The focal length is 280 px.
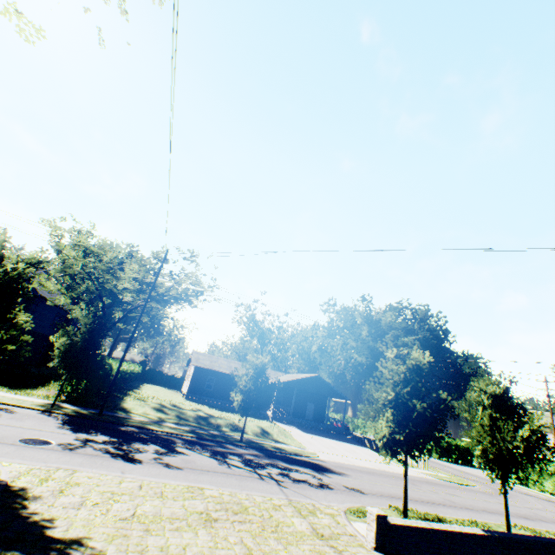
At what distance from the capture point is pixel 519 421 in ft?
44.7

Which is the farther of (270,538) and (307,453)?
(307,453)

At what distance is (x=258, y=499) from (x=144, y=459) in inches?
202

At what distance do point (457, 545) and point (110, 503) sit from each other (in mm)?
10730

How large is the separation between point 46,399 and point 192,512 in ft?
59.3

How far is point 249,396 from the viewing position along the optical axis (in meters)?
20.3

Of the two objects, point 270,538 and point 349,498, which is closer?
point 270,538

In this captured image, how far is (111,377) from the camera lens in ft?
88.0

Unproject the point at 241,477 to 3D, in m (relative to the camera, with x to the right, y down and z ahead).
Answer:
(-1.57, 8.72, 12.10)

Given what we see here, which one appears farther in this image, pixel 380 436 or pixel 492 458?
pixel 492 458

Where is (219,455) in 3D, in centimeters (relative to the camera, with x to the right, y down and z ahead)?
(-312, 963, 1499)

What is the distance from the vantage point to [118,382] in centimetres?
3109

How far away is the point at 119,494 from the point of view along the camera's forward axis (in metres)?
7.87

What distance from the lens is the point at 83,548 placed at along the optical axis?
520 cm

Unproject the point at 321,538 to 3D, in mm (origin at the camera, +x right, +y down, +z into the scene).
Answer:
(1292, 7689, 8188)

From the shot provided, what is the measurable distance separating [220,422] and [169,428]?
754 centimetres

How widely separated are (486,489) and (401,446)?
2061cm

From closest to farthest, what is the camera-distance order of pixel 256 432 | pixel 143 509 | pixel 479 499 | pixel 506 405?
pixel 143 509
pixel 506 405
pixel 479 499
pixel 256 432

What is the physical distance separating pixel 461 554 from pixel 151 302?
93.3ft

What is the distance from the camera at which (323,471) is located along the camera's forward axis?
16.9 m

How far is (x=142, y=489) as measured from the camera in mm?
8562

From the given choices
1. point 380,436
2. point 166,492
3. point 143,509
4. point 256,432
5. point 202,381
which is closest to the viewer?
point 143,509

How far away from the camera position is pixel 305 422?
34.3 meters
